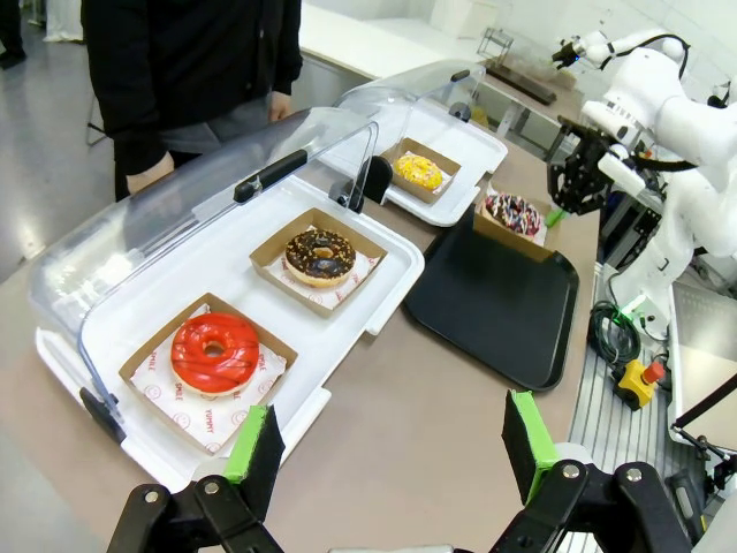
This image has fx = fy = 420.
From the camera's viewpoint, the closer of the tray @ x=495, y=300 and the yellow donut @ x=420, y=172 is the tray.
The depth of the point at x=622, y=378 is 0.77 m.
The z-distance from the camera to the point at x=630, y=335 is 0.86 m.
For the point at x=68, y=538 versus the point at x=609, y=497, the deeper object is the point at x=68, y=538.
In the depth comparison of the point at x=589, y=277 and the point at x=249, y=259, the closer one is the point at x=249, y=259.
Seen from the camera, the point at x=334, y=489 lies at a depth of 0.39 m.
